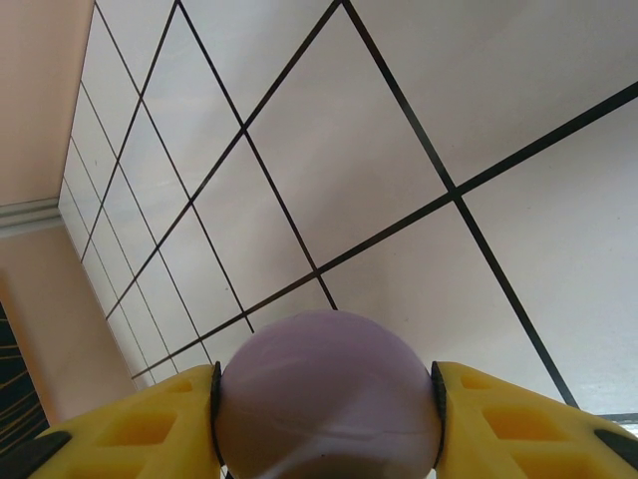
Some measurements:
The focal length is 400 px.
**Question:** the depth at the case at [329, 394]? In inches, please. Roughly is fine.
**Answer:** around 3 inches

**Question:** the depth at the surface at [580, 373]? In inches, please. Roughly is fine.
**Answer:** around 6 inches

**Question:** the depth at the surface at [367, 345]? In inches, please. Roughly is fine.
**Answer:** around 3 inches

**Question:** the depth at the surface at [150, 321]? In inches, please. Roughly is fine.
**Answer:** around 19 inches

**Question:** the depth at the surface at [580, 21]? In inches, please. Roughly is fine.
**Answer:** around 5 inches

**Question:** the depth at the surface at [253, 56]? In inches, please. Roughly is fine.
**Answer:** around 9 inches

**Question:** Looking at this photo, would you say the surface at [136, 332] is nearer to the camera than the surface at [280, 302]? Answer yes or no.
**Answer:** no

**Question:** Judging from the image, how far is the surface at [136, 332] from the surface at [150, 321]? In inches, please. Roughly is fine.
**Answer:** around 3 inches

